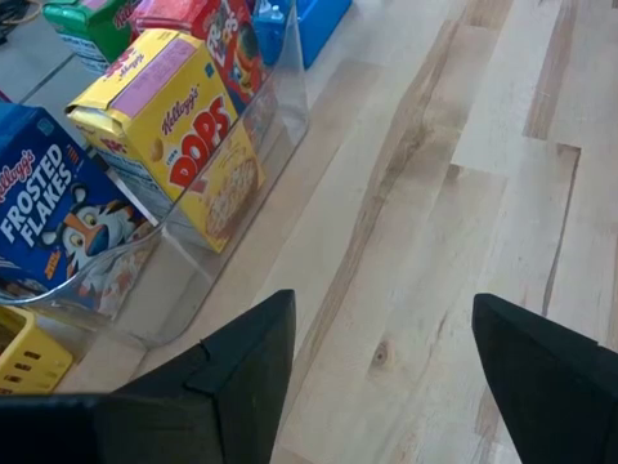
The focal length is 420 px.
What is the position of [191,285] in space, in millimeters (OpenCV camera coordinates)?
(-80, 37, 296)

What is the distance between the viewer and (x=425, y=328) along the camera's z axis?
248 millimetres

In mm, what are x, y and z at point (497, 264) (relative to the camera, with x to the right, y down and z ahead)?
(122, 21, 259)

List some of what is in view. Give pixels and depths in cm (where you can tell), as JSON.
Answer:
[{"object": "clear bin", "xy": [234, 193]}, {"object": "cereal boxes", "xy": [178, 134], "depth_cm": 23.5}]

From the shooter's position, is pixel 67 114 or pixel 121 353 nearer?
pixel 67 114

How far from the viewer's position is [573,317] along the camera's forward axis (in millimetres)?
232

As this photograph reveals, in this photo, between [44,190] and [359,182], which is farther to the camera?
[359,182]

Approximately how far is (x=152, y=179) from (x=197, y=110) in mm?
47

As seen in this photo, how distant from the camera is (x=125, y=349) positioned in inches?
11.08

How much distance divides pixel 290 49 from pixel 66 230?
0.20m

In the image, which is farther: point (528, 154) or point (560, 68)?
point (560, 68)

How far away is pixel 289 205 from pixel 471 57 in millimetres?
218

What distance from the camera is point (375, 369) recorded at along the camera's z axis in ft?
0.79

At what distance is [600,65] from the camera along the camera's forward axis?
1.085ft

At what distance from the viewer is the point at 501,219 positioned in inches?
10.82

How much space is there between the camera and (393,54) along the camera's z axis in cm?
38.7

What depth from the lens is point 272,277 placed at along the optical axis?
0.29 metres

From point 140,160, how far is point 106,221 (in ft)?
0.24
